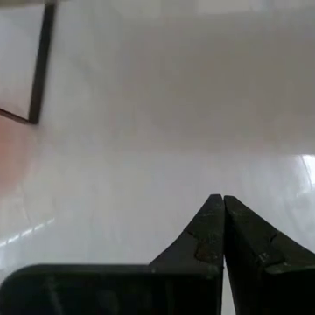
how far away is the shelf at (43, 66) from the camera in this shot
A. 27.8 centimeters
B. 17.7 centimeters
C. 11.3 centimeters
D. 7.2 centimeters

A

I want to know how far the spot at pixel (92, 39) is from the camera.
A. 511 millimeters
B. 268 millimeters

B

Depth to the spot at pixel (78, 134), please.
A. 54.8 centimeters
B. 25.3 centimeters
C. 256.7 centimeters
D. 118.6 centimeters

B

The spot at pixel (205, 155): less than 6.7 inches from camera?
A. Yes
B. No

B

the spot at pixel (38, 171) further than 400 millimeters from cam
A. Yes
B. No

B

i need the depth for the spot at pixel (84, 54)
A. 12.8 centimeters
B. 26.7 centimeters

B

